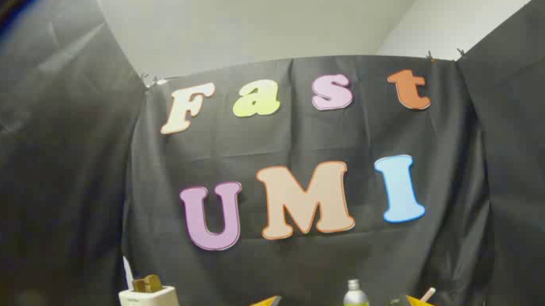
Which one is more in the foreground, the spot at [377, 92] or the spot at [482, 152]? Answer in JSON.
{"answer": "spot at [482, 152]"}
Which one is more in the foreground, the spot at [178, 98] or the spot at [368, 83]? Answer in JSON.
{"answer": "spot at [368, 83]"}
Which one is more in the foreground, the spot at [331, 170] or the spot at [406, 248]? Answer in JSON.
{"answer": "spot at [406, 248]"}
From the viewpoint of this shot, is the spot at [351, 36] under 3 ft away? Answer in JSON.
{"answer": false}
